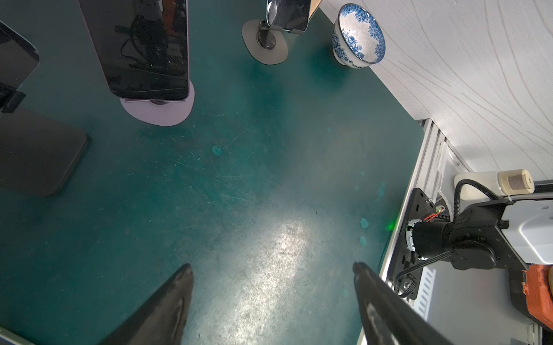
Does the phone at (139, 30) come before or after the image centre in a right-to-left scan?

after

Could a small rightward step, from the camera's view, help line the gripper up with the phone at (139, 30)?

no

